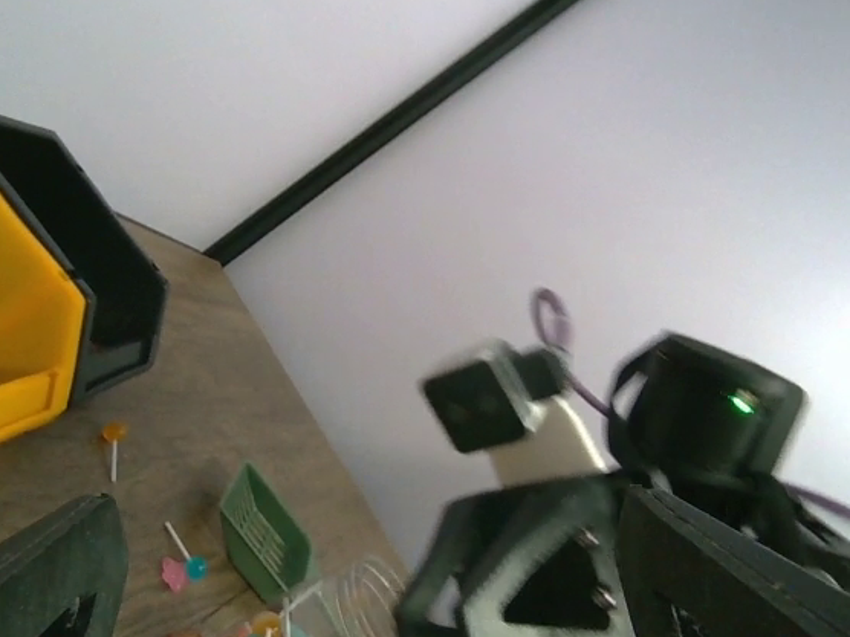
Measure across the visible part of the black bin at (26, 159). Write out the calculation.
Actual span ≈ 18.4 cm
Edges: (15, 120), (134, 375)
Apparent span = sqrt((134 - 15)^2 + (375 - 120)^2) = 281 px
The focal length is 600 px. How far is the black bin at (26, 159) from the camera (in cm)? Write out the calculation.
Distance = focal length * actual span / apparent span = 600 * 18.4 / 281 = 39.3 cm
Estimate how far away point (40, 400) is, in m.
0.307
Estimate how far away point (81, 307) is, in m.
0.319
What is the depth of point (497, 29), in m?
0.859
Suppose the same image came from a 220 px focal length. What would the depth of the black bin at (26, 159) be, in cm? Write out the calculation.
Distance = focal length * actual span / apparent span = 220 * 18.4 / 281 = 14.4 cm
